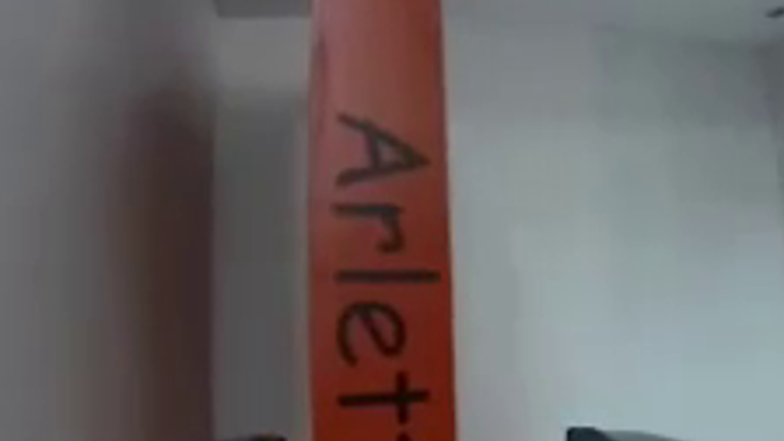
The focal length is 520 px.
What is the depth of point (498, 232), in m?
0.297
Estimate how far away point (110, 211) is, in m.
0.154
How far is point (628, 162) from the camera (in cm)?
31.9
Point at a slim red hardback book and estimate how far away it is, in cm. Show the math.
Position in the image: (383, 341)
Endpoints: (313, 351), (453, 346)
Span in the image = √((453 - 313)² + (351 - 346)²) = 140 px
Physical span ≈ 3.1 cm
Distance = focal length × physical span / span in the image = 520 × 3.1 / 140 = 11.5 cm
